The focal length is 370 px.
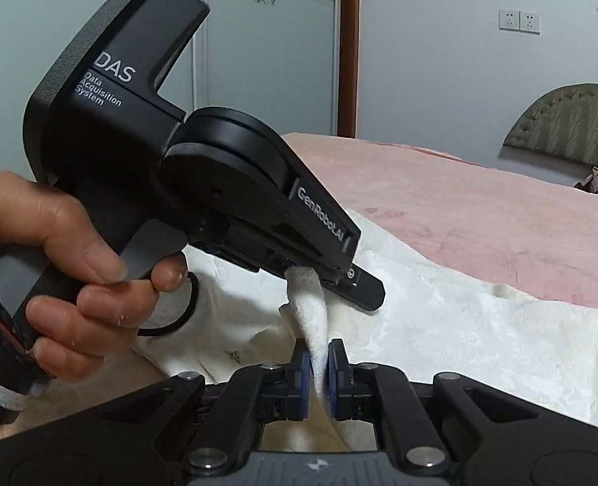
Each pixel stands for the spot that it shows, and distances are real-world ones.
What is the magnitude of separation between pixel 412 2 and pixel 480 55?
1.315 ft

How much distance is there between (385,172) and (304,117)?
1.03m

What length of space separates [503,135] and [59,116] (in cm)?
155.5

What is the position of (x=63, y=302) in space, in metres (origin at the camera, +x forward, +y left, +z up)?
(0.115, 0.087, -0.020)

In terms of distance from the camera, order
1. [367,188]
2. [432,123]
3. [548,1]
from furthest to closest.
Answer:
[432,123]
[548,1]
[367,188]

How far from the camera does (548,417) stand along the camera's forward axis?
0.188ft

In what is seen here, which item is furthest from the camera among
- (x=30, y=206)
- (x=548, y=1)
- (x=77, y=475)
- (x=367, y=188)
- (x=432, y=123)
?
(x=432, y=123)

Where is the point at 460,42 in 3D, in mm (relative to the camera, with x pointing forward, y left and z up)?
(1289, -658, 854)

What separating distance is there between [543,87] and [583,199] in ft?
2.94

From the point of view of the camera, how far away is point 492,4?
113.5 centimetres

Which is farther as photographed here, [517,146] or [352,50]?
[352,50]

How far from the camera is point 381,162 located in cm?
67.0

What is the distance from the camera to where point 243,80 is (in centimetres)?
123.4

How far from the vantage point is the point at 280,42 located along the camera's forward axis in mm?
1311

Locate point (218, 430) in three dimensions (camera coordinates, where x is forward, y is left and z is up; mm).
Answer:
(64, 16, -36)

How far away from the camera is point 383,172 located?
1.999ft

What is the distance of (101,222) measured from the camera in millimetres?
125

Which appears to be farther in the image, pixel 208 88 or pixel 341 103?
pixel 341 103

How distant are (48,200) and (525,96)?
5.109ft

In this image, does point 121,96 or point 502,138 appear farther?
point 502,138

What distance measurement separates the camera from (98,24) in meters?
0.09

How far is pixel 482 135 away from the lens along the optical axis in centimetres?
136.4

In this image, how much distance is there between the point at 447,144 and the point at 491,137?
0.21 m
